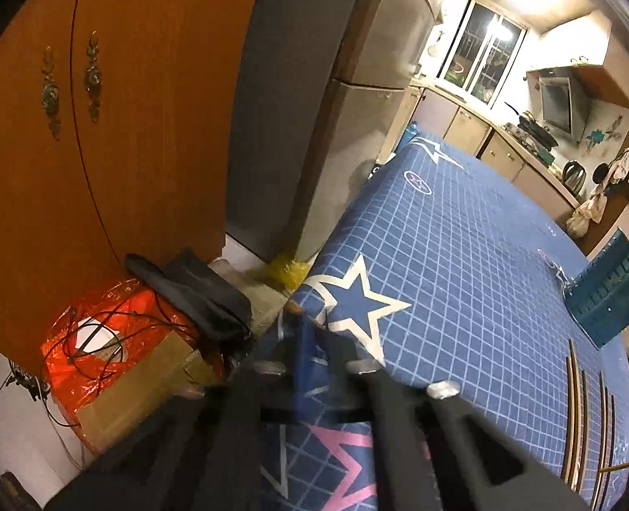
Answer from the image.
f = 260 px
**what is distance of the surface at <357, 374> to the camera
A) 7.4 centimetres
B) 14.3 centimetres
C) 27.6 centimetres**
A

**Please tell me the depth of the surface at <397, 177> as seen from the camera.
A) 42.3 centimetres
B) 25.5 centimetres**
B

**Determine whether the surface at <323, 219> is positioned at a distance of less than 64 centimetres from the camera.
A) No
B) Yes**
A

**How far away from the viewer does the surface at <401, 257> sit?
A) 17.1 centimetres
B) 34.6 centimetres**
A

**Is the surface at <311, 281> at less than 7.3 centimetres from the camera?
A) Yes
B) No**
B

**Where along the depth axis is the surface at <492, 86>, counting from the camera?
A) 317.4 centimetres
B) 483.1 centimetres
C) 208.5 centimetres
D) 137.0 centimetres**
C

